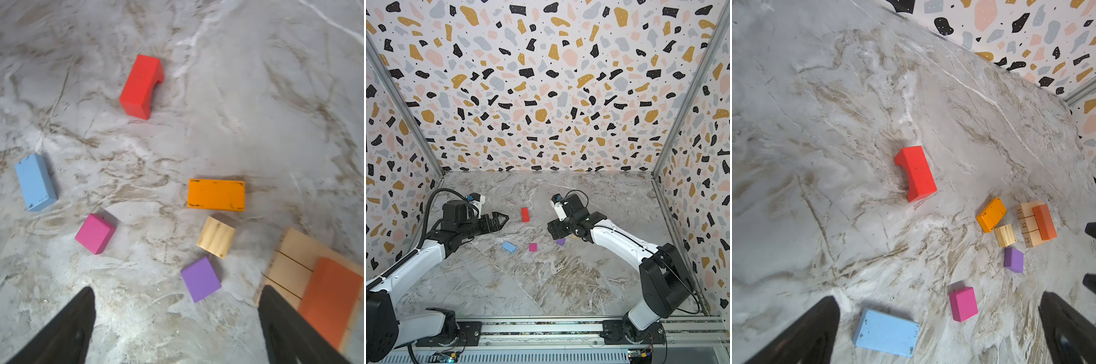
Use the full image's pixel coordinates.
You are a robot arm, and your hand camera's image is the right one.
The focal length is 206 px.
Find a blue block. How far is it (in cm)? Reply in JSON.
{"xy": [886, 332], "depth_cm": 20.2}
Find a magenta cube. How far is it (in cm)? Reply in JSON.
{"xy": [963, 303], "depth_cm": 25.7}
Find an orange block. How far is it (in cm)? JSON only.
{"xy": [991, 214], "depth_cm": 33.1}
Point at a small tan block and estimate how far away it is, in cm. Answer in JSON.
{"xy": [1005, 235], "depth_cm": 33.5}
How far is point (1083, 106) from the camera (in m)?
0.744
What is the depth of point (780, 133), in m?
0.214
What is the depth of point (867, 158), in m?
0.258
